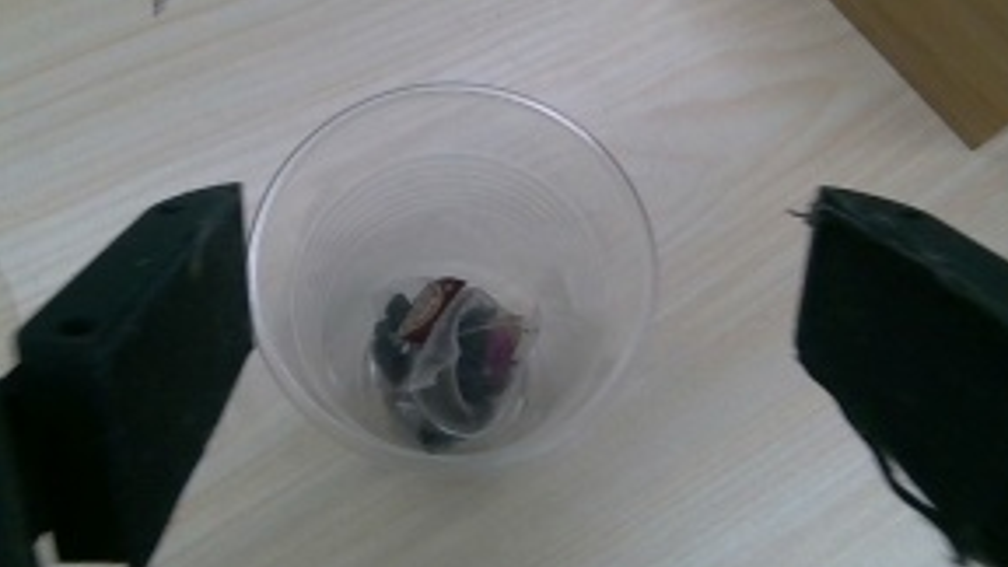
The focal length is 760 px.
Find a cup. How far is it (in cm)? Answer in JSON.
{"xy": [449, 267], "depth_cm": 22.9}
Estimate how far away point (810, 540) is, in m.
0.198
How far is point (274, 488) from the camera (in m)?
0.203
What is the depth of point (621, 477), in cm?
20.4
